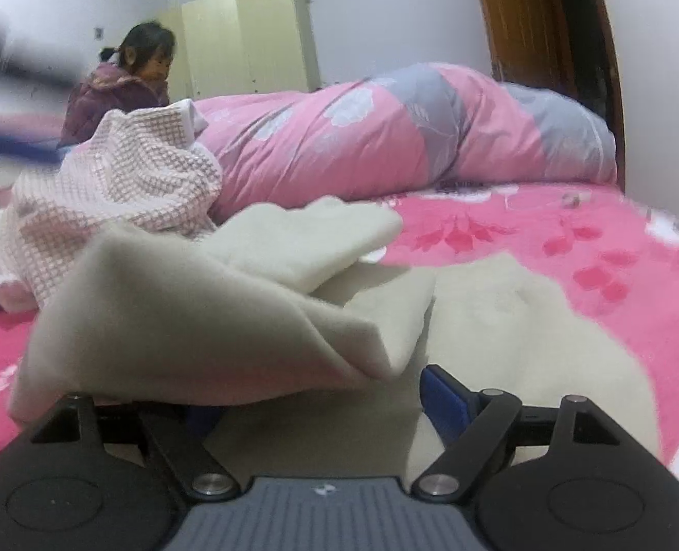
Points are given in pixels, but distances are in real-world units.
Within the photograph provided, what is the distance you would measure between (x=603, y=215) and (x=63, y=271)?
2.588 ft

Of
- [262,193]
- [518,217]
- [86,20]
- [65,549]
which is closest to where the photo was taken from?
[65,549]

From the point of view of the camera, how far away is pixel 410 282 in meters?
0.189

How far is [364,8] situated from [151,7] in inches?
62.15

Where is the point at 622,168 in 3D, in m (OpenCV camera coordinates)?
(1.522, -0.576, 1.595)

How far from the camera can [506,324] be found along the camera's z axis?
0.586ft

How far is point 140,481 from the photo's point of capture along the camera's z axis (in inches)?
2.03

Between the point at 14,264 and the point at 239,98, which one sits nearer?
the point at 14,264

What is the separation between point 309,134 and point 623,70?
6.031 feet

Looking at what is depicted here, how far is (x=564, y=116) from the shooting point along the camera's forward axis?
0.725m

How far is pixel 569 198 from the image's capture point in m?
0.573

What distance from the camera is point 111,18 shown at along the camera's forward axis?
1.740m

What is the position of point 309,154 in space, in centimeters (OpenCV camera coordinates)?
(-5.2, -21.2, 65.4)

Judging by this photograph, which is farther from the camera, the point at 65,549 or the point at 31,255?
the point at 31,255

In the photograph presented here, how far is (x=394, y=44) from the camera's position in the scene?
2.254 metres

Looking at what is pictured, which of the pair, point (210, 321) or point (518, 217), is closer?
point (210, 321)

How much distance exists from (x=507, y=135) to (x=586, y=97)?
211.1cm

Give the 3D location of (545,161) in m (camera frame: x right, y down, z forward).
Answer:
(0.447, -0.248, 0.728)

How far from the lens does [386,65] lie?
2.323 m

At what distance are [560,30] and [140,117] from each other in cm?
276.0

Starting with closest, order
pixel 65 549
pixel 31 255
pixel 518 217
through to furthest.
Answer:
pixel 65 549 < pixel 31 255 < pixel 518 217

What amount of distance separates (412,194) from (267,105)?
347 millimetres

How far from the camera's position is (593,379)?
0.145m
